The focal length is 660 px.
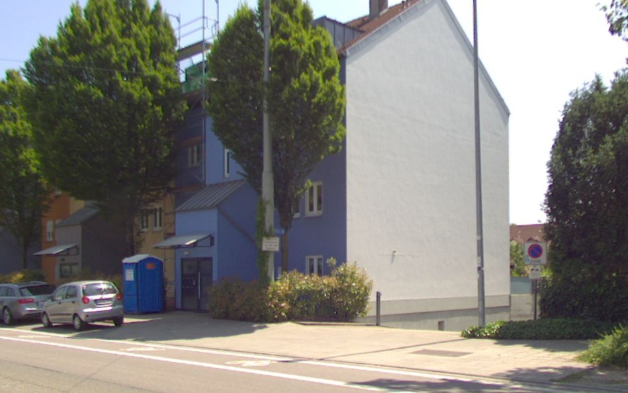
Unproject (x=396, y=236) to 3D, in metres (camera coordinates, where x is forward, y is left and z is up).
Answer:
(25.63, -3.26, -1.51)

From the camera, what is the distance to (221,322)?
21974 mm

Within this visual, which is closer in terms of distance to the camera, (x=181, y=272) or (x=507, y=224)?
(x=181, y=272)

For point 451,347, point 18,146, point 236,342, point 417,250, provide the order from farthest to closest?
point 18,146, point 417,250, point 236,342, point 451,347

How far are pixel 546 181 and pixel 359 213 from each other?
9707mm

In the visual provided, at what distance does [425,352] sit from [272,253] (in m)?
8.81

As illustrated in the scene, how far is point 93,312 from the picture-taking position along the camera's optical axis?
68.6 feet

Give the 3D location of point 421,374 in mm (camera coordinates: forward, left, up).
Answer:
(10546, -1766, -2837)

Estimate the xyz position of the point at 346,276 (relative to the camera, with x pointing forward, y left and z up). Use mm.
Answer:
(22919, -1167, -2718)

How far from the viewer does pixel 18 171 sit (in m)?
35.8

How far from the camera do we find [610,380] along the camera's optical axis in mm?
9411

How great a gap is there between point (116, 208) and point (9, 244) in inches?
639

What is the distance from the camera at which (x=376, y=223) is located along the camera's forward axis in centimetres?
2481

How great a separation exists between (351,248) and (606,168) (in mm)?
11242

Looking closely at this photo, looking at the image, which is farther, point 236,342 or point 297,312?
point 297,312

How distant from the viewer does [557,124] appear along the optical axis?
16.8 m

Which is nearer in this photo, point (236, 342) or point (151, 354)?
point (151, 354)

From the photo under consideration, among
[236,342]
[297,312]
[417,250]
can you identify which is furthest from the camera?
[417,250]

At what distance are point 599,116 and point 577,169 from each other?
133 centimetres

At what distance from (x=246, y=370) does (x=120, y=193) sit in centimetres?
1892

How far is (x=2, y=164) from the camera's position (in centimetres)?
3635

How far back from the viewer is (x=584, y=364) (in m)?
10.9

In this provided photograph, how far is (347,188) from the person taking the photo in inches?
940
